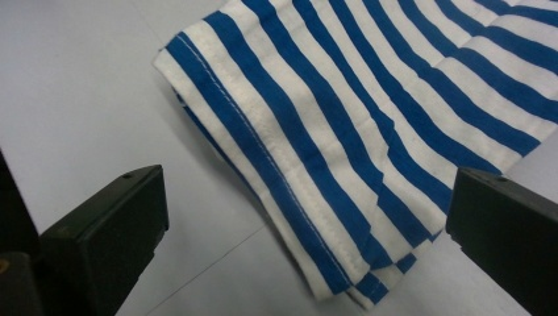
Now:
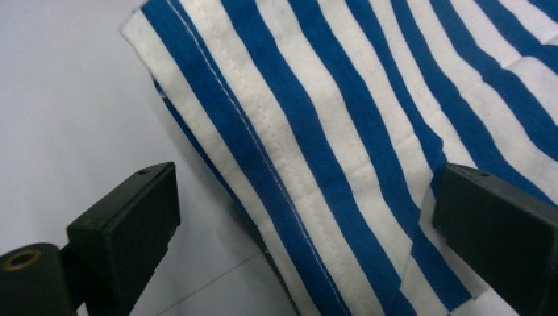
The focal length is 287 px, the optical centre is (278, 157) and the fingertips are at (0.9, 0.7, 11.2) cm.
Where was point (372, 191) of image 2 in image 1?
[342, 162]
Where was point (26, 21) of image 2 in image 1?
[57, 63]
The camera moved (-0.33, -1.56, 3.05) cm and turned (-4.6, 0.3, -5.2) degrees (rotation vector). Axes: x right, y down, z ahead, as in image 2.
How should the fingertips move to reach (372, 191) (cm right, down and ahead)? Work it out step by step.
Same point in image 1: (342, 162)
Lens distortion: small
Without the rotation = (342, 162) rotated by (4.6, -0.3, 5.2) degrees = (341, 145)
Disparity in y = 145 − 191 = -46 px
Pixels from centre = 145 − 157 = -12 px
Depth = (focal length × move down − pixels from centre × move ahead) ÷ disparity = (287 × (-1.56) − (-12) × 3.05) ÷ (-46) = (-447.72 − (-36.6)) ÷ (-46) = -411.12 ÷ (-46) = 8.9 cm
Right of the camera = (x − centre x) × depth ÷ focal length = (372 − 278) × 8.9 ÷ 287 = 2.9 cm
Down from the camera = (y − centre y) × depth ÷ focal length = (191 − 157) × 8.9 ÷ 287 = 1.1 cm
Offset = (right, down, depth) − fingertips = (2.9, 1.1, 8.9) − (0.9, 0.7, 11.2) = (2.0, 0.4, -2.3) cm
Would closing now pinch that exact spot? maybe
